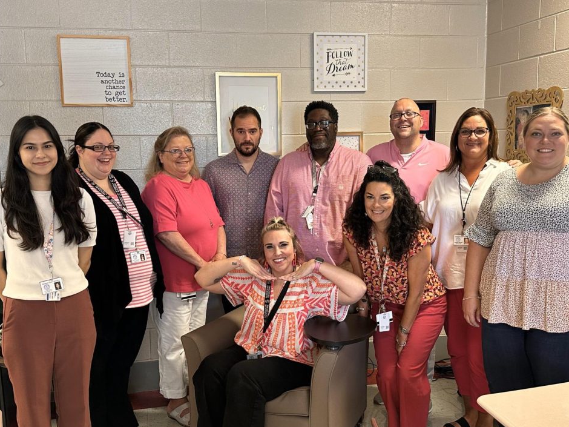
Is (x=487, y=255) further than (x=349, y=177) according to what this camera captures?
No

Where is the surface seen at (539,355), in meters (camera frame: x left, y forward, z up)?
(-1.00, 2.17, -0.56)

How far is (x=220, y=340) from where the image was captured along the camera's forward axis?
2.79m

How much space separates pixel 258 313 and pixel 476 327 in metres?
1.03

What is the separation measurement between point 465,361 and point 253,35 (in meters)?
2.29

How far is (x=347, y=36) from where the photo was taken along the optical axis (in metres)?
3.61

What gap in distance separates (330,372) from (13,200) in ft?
4.78

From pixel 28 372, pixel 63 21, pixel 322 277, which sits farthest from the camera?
pixel 63 21

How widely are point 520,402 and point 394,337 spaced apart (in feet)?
3.25

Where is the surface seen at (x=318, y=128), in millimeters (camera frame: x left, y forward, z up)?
(-182, 3042, 461)

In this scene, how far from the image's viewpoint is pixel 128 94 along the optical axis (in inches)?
134

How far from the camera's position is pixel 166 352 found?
306cm

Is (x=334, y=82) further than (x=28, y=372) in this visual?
Yes

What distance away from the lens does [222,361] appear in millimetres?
2559

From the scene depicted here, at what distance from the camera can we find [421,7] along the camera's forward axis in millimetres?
3717

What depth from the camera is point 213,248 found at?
3087mm

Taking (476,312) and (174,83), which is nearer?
(476,312)

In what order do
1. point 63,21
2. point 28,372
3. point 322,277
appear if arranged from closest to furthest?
point 28,372, point 322,277, point 63,21

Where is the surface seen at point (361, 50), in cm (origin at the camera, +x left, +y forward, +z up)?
(-50, 365, 105)

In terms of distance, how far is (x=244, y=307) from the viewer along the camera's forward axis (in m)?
2.87

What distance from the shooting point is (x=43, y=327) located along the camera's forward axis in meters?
2.13

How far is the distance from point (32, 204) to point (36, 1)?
5.62ft

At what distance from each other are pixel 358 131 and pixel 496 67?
40.0 inches
